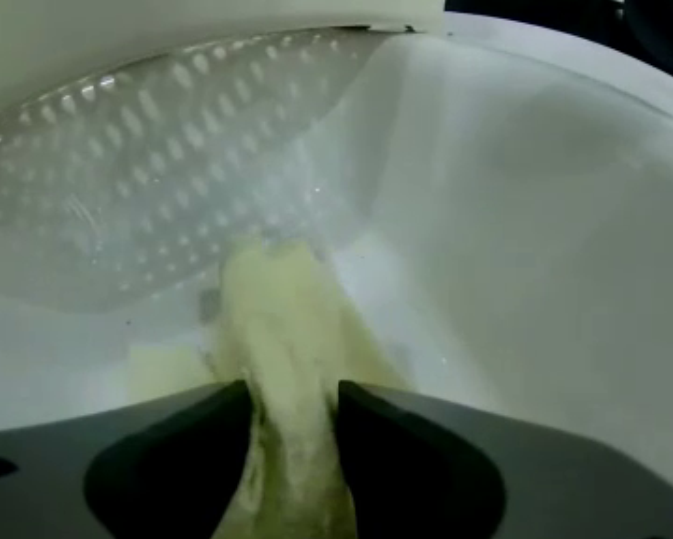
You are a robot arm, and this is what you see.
Q1. Report the depth value at the point at (126,416).
A1. 2.3 inches

Q2. Report the depth value at the point at (219,397).
A2. 3.3 inches

Q3. Report the depth value at the point at (187,425).
A3. 2.5 inches

Q4. Report the depth value at the point at (137,457).
A4. 1.9 inches

Q5. For the log: distance between the point at (219,397) and the point at (126,416)?
A5. 1.2 inches

Q6. How far apart, point to point, are the point at (137,457) and the point at (187,425)?
A6. 0.7 inches

